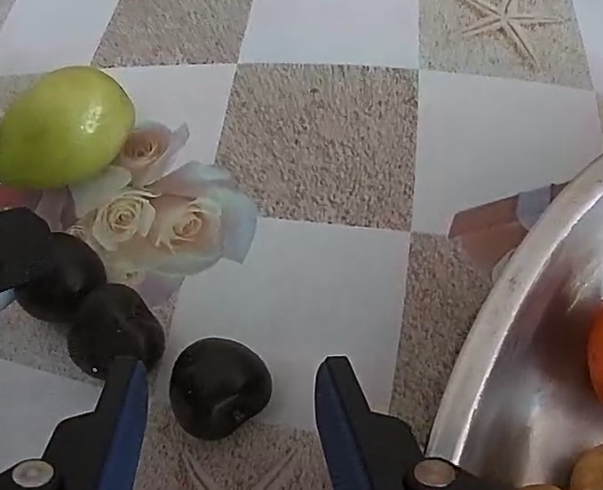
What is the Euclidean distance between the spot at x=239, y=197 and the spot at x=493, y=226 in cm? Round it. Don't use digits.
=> eight centimetres
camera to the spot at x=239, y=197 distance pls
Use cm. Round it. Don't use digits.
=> seventeen centimetres
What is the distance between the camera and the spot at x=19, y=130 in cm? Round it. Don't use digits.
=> sixteen centimetres
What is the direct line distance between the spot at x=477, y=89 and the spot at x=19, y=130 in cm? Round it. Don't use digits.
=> sixteen centimetres
